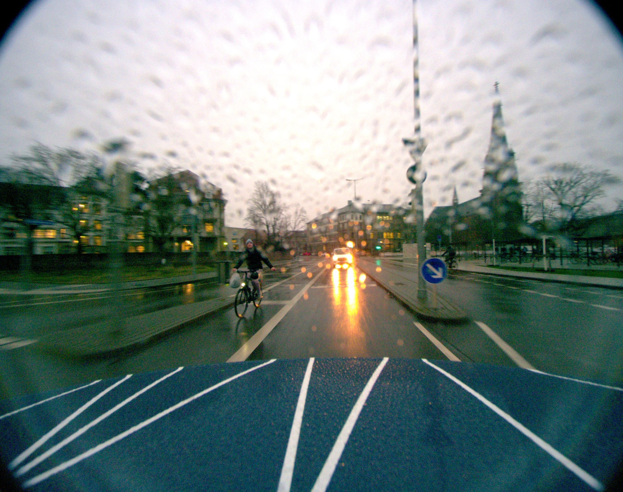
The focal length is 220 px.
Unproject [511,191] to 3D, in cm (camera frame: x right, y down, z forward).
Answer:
(5391, -1543, 5928)

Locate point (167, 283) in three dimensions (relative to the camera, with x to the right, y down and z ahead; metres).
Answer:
(-9.06, 2.20, 13.67)

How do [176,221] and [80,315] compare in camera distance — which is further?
[176,221]

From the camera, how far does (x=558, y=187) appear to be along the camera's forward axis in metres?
47.6

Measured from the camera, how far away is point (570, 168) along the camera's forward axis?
47.1m

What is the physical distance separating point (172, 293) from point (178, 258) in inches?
1351

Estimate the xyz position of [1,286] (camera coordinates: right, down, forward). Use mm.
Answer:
(-17647, 2171, 12395)

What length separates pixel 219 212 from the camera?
52447 millimetres

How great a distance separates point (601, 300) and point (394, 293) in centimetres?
594

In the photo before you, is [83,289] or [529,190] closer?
[83,289]

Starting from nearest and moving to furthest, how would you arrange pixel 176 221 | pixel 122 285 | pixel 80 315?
pixel 80 315
pixel 122 285
pixel 176 221

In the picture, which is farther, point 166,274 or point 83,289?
point 166,274

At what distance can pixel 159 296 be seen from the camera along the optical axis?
9675mm

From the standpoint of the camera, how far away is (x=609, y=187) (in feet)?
145

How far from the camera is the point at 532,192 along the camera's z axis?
2325 inches

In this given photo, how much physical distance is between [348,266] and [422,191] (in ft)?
58.2

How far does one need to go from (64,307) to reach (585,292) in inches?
737

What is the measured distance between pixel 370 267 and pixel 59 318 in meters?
18.0

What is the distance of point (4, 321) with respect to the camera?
6.07 metres

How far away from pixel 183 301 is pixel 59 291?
8.21m

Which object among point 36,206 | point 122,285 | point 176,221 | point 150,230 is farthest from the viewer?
point 176,221

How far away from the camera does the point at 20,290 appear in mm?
11181

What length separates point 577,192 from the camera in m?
47.8
